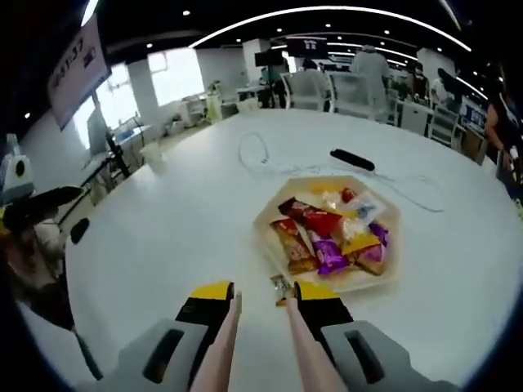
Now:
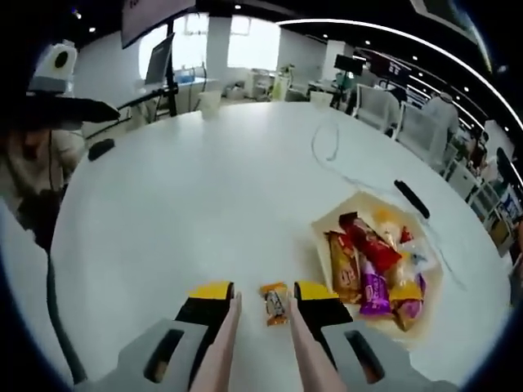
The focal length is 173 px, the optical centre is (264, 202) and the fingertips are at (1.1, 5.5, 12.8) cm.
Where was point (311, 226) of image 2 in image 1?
[254, 224]
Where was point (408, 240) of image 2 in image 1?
[351, 198]
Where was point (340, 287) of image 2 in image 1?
[293, 261]
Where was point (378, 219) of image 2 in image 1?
[318, 192]
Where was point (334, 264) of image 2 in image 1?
[284, 246]
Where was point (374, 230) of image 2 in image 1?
[312, 205]
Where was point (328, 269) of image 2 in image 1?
[278, 252]
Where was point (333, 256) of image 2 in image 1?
[281, 240]
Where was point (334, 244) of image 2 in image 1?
[278, 230]
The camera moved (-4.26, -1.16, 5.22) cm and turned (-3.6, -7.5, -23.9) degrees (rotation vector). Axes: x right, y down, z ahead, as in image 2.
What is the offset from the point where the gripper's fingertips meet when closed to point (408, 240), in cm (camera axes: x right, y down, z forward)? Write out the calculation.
Match in image 1: (351, 198)
Lens distortion: too large to triangulate
Depth: about 17.9 cm
Right of the camera: about 20.4 cm
Down from the camera: about 5.4 cm
From the fingertips = (right, down, depth) - fingertips = (20.4, 5.4, 17.9) - (1.1, 5.5, 12.8) = (19.3, -0.1, 5.1) cm
Between the fingers? no
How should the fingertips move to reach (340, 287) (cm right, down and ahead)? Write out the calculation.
Match in image 1: (293, 261)
Lens distortion: too large to triangulate
Depth: about 14.0 cm
Right of the camera: about 7.2 cm
Down from the camera: about 8.1 cm
From the fingertips = (right, down, depth) - fingertips = (7.2, 8.1, 14.0) - (1.1, 5.5, 12.8) = (6.1, 2.6, 1.2) cm
Between the fingers? no
